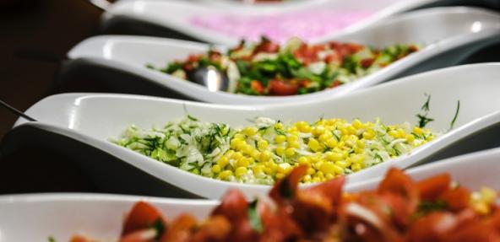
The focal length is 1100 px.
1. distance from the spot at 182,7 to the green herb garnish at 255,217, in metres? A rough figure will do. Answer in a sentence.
It's about 0.92 metres.
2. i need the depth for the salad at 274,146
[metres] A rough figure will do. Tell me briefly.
Around 0.86 metres.
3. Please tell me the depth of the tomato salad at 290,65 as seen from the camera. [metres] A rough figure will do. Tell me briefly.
1.12 metres, roughly.
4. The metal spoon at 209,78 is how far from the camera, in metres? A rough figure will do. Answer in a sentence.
I'd say 1.09 metres.
